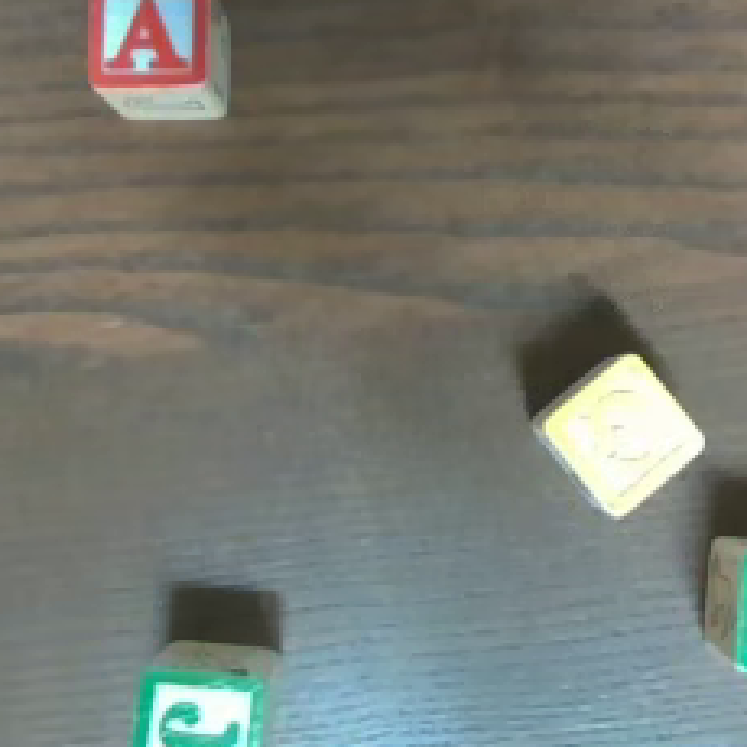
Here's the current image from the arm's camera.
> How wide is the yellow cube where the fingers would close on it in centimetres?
3.2
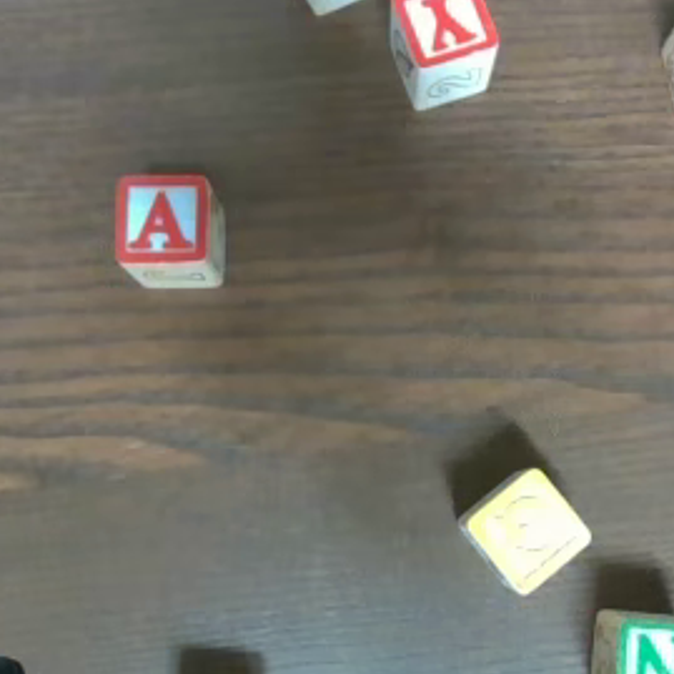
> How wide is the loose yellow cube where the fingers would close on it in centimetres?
3.2
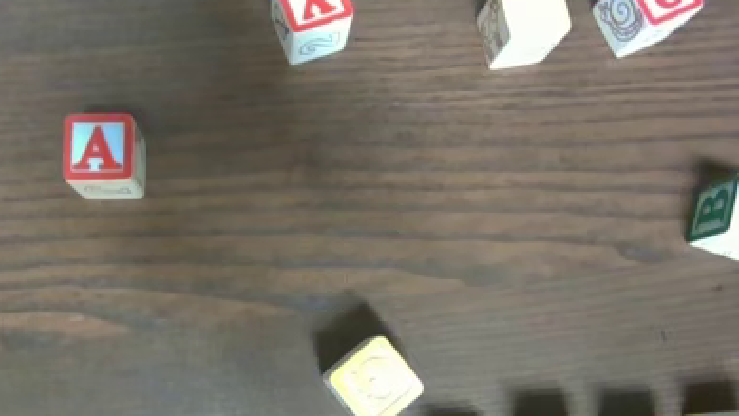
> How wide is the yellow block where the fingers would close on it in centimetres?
3.3
